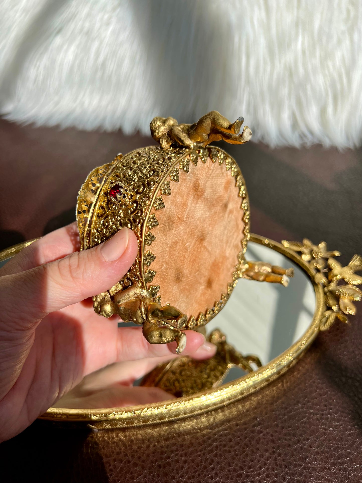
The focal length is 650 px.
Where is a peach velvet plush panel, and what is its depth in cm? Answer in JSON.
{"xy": [197, 238], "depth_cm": 35.4}
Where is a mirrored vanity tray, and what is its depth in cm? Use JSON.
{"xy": [237, 344], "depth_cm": 40.9}
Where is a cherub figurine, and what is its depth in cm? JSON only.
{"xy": [199, 131], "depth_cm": 33.7}
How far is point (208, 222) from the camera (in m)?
0.359
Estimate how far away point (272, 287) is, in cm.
44.0
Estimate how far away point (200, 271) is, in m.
0.361
